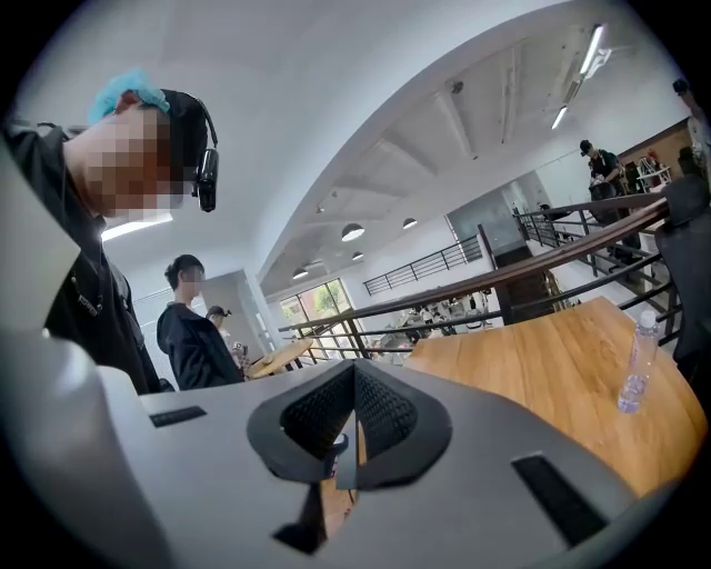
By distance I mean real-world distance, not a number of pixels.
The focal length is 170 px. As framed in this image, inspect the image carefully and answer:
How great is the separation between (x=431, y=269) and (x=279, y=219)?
6.057 m

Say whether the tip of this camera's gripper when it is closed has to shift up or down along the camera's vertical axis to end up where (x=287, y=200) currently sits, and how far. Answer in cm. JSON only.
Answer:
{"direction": "up", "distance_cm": 87.9}

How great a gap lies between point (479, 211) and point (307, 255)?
6325mm

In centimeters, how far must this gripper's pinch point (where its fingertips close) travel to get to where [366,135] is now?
130.3

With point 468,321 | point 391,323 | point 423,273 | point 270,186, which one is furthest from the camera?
point 391,323

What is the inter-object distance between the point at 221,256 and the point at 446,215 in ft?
22.218

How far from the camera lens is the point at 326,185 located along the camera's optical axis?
1346 mm

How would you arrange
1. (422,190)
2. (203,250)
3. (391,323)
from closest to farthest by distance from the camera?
(203,250) → (422,190) → (391,323)

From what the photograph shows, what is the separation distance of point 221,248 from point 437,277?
22.333ft

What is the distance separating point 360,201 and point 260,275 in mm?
3815

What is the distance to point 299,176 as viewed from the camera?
1375 mm

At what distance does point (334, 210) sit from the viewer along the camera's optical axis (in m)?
5.084

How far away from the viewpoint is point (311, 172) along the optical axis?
1247mm

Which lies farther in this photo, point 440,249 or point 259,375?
point 440,249

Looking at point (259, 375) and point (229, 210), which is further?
point (229, 210)

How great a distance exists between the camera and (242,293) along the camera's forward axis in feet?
9.811

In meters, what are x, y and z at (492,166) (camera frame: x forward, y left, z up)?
(3.839, -4.271, 3.548)

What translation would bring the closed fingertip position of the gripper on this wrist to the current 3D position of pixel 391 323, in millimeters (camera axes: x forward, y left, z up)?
(8322, -1808, -2258)

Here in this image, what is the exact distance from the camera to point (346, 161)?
1.136 m

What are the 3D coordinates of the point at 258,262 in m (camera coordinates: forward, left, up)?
(2.733, 1.737, 0.287)

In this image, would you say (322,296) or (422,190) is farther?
(322,296)

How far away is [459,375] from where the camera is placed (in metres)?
0.549

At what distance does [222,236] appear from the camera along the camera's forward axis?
2604 millimetres

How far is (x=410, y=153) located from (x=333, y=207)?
259.4cm

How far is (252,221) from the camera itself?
253.6cm

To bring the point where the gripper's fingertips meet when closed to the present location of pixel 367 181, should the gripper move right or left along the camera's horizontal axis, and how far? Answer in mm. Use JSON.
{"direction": "right", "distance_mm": 297}

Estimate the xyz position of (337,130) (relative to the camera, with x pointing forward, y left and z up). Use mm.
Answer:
(962, 137, 1049)
